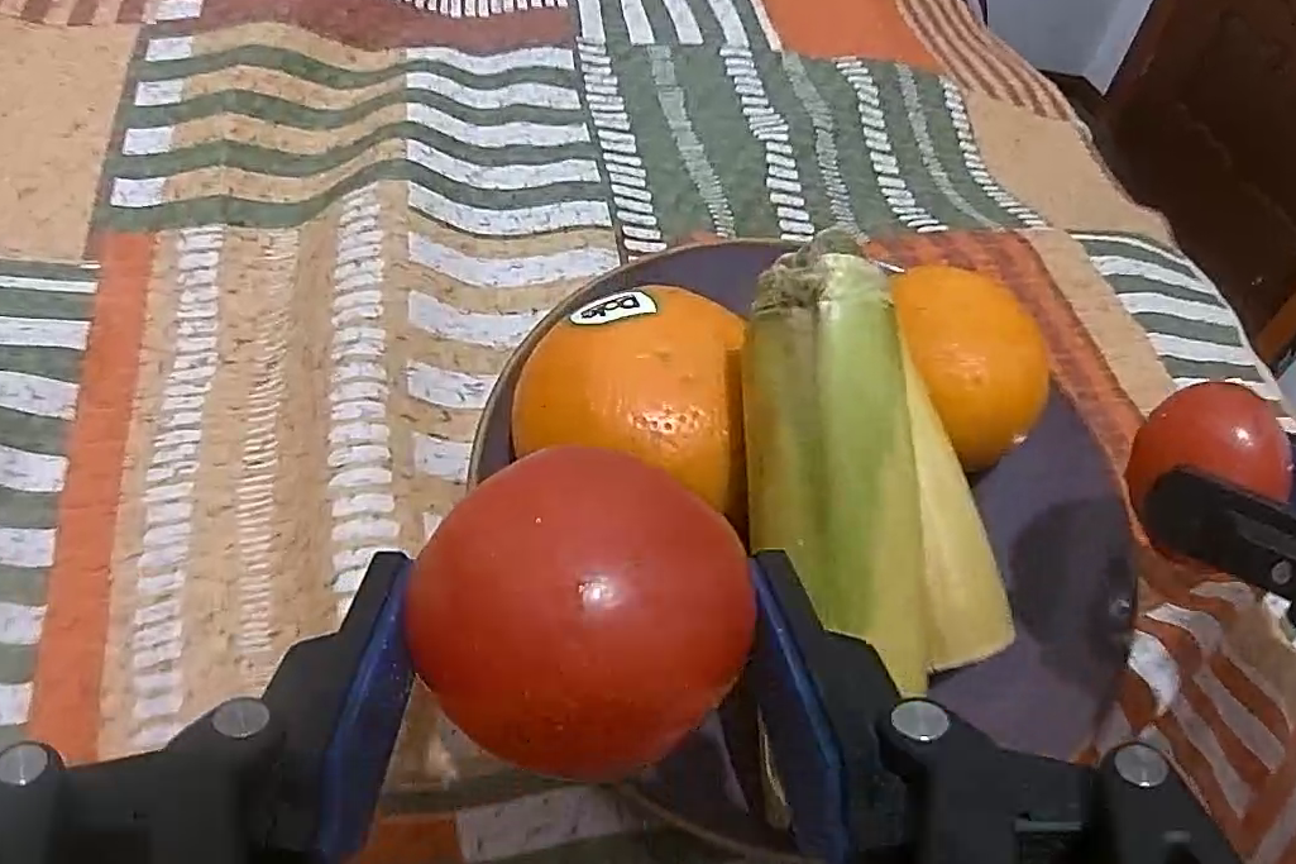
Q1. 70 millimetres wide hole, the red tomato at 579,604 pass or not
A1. yes

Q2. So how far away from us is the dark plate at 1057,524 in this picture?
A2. about 202 millimetres

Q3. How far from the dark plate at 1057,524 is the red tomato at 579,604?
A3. about 184 millimetres

